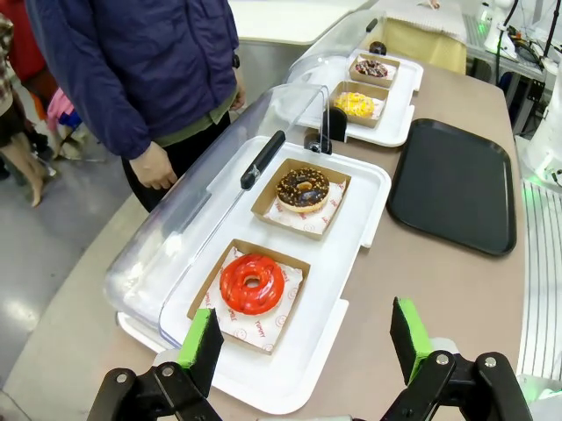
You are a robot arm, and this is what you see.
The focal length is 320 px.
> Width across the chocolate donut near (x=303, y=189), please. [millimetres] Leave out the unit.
89
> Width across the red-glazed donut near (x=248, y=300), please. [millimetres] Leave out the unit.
89
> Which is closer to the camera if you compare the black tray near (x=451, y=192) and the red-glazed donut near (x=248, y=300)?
red-glazed donut
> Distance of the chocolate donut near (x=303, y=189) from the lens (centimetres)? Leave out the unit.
54.3
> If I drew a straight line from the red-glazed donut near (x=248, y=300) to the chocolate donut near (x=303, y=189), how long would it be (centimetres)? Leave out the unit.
21.9
